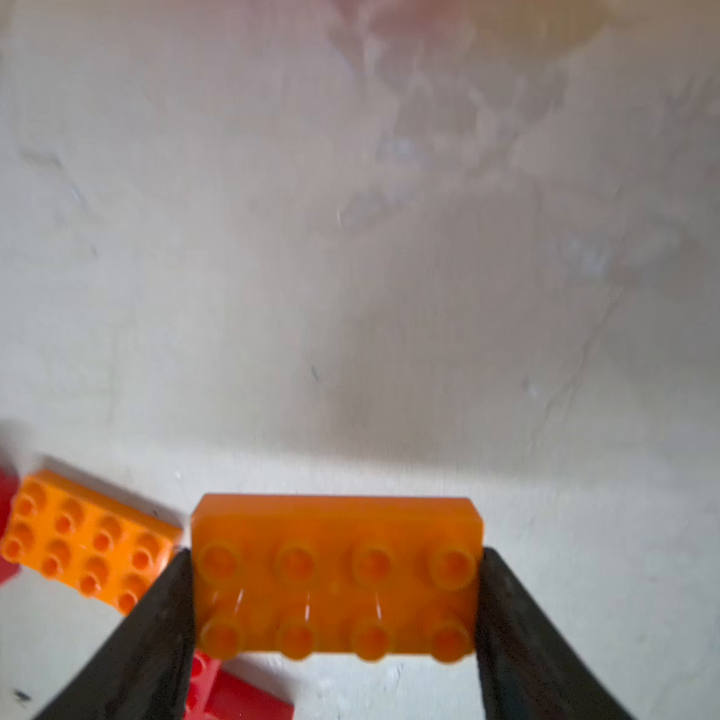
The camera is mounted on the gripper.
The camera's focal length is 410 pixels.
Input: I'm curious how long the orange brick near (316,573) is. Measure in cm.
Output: The object referred to as the orange brick near (316,573) is roughly 6.0 cm long.
